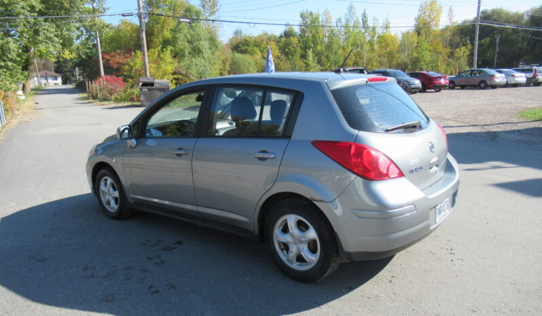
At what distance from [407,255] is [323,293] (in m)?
1.09

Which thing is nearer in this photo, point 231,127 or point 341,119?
point 341,119

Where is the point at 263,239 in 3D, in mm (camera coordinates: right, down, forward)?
(-72, 753, 3799)

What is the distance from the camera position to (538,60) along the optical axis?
62.5m

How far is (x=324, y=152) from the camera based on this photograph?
315cm

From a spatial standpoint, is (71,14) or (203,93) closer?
(203,93)

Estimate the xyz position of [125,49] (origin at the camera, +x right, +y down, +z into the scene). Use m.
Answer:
(-17.42, -13.10, 49.22)

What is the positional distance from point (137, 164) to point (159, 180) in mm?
441

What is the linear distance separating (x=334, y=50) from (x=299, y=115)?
172 feet

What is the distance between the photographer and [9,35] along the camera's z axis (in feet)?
93.5

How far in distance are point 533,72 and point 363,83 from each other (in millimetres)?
36820

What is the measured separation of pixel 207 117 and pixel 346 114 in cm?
148

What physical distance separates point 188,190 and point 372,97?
6.62 feet

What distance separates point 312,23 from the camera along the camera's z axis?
54438 mm

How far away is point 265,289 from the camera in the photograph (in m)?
3.37

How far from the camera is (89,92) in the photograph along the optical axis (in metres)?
38.4

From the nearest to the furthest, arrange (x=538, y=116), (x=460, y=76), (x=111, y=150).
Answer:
(x=111, y=150)
(x=538, y=116)
(x=460, y=76)

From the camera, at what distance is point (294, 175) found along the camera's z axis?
3.25 meters

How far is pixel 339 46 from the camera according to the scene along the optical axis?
5456cm

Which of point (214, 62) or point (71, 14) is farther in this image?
point (214, 62)

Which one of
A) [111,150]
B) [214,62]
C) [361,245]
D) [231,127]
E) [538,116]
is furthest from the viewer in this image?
[214,62]

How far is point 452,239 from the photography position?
420 cm

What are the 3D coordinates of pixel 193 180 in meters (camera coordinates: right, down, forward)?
(-0.77, 0.22, 4.07)
